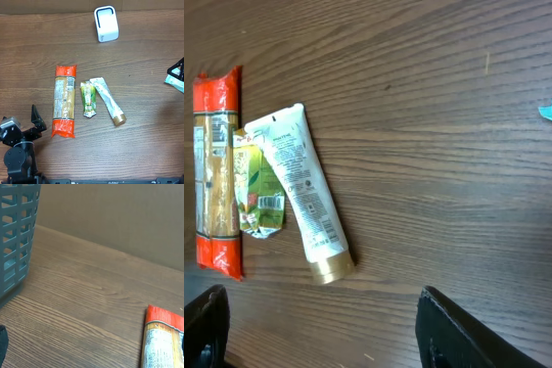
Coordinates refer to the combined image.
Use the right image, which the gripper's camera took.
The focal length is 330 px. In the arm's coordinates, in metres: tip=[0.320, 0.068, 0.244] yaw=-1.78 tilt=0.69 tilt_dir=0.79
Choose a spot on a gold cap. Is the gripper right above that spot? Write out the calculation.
Gold cap: at (332, 269)
Where the gripper would land: (479, 204)
Error right in the image ≈ -0.132 m
Error up in the image ≈ -0.075 m
Image right, in the arm's axes = (cos(yaw), sin(yaw)) = (cos(-1.78), sin(-1.78)) = (-0.208, -0.978)
Image up, in the arm's axes = (-sin(yaw), cos(yaw)) = (0.978, -0.208)
Move = error right × image right + error up × image up = -0.132 × (-0.208, -0.978) + (-0.075) × (0.978, -0.208) = (-0.046, 0.145) m
New position = tip + move = (0.320, 0.068) + (-0.046, 0.145) = (0.274, 0.213) m
Length of the move = √((-0.046)² + 0.145²) = 0.152 m
Lined up (within 0.02 m)? 0.152 ≥ 0.02, so no
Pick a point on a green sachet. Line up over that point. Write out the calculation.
Green sachet: at (257, 189)
Where the gripper would land: (479, 204)
Error right in the image ≈ -0.251 m
Error up in the image ≈ 0.001 m
Image right, in the arm's axes = (cos(yaw), sin(yaw)) = (cos(-1.78), sin(-1.78)) = (-0.208, -0.978)
Image up, in the arm's axes = (-sin(yaw), cos(yaw)) = (0.978, -0.208)
Move = error right × image right + error up × image up = -0.251 × (-0.208, -0.978) + 0.001 × (0.978, -0.208) = (0.053, 0.245) m
New position = tip + move = (0.320, 0.068) + (0.053, 0.245) = (0.373, 0.313) m
Length of the move = √(0.053² + 0.245²) = 0.251 m
Lined up before moving (within 0.02 m)? 0.251 ≥ 0.02, so no
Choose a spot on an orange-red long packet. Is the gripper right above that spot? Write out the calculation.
Orange-red long packet: at (216, 168)
Where the gripper would land: (479, 204)
Error right in the image ≈ -0.344 m
Error up in the image ≈ 0.025 m
Image right, in the arm's axes = (cos(yaw), sin(yaw)) = (cos(-1.78), sin(-1.78)) = (-0.208, -0.978)
Image up, in the arm's axes = (-sin(yaw), cos(yaw)) = (0.978, -0.208)
Move = error right × image right + error up × image up = -0.344 × (-0.208, -0.978) + 0.025 × (0.978, -0.208) = (0.096, 0.331) m
New position = tip + move = (0.320, 0.068) + (0.096, 0.331) = (0.416, 0.399) m
Length of the move = √(0.096² + 0.331²) = 0.345 m
Lined up (within 0.02 m)? 0.345 ≥ 0.02, so no
